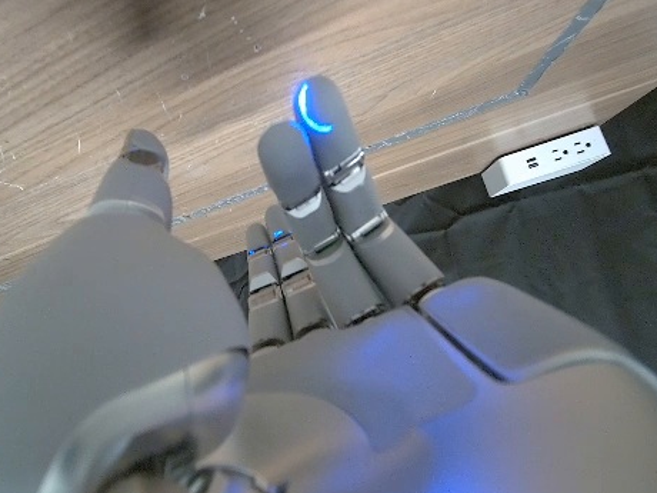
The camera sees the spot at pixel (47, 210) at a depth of 0.250 metres.
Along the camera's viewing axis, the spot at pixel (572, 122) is 0.505 metres out.
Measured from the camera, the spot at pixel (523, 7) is 0.235 metres away.
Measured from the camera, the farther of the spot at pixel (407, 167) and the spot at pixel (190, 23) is the spot at pixel (407, 167).
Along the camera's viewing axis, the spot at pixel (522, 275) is 0.628 metres out.
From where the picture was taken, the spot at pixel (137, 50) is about 0.149 metres away.
